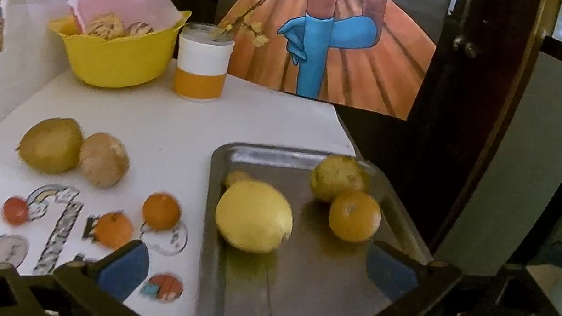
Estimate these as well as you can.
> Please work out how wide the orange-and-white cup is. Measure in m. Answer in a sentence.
Measured across, the orange-and-white cup comes to 0.078 m.
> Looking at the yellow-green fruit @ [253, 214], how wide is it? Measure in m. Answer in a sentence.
The width of the yellow-green fruit @ [253, 214] is 0.060 m.
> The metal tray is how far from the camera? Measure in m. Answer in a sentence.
The metal tray has a depth from the camera of 0.259 m.
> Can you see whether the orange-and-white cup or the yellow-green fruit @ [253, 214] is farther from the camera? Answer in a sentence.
Of the two, the orange-and-white cup and the yellow-green fruit @ [253, 214], the farther is the orange-and-white cup.
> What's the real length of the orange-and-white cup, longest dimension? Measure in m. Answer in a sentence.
The longest side of the orange-and-white cup is approximately 0.117 m.
